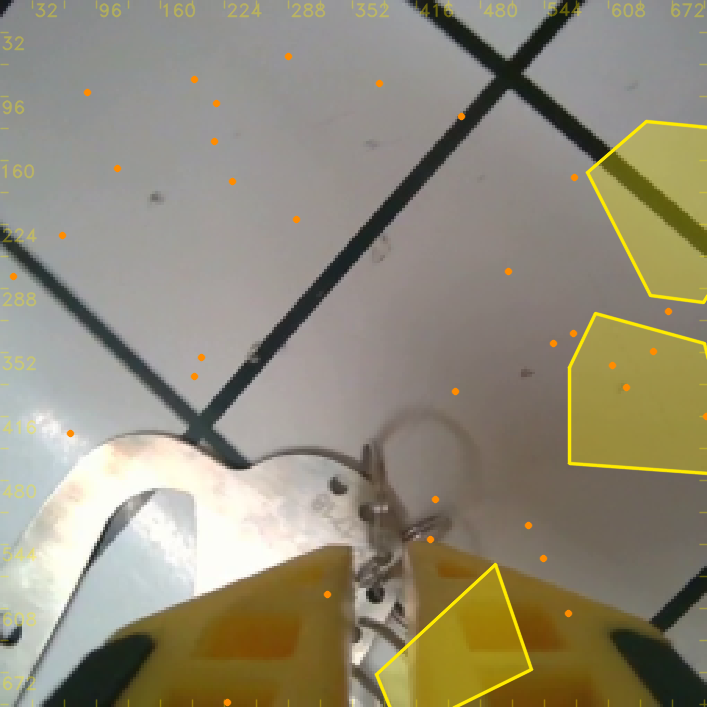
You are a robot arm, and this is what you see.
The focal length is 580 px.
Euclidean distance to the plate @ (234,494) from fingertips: 0.05 meters
